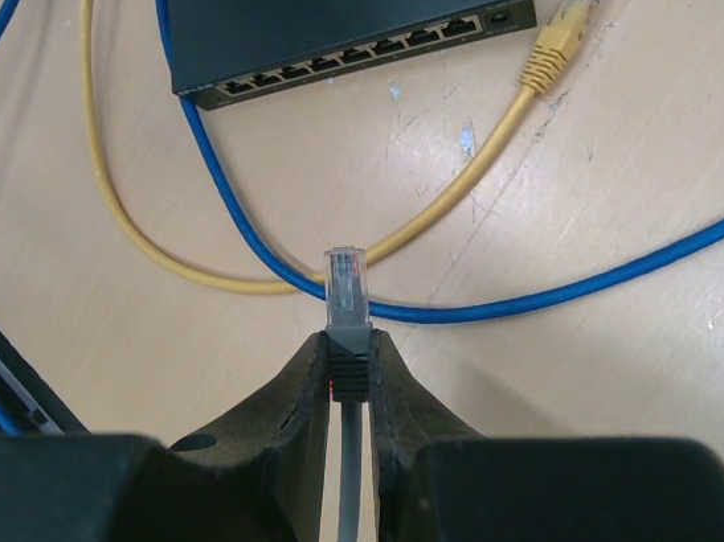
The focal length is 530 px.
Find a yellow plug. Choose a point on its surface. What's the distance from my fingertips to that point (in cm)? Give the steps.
Where the fingertips would meet: at (350, 345), depth: about 14.9 cm
Yellow plug: at (559, 41), depth: about 18.7 cm
Forward = object depth - fingertip depth = 18.7 - 14.9 = 3.8 cm
Right of the fingertips: about 7.4 cm
Down from the fingertips: about -10.4 cm
Straight-line distance = sqrt(forward^2 + right^2 + down^2) = sqrt(3.8^2 + 7.4^2 + (-10.4)^2) = 13.3 cm
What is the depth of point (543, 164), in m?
0.20
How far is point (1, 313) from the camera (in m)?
0.31
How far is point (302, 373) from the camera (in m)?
0.11
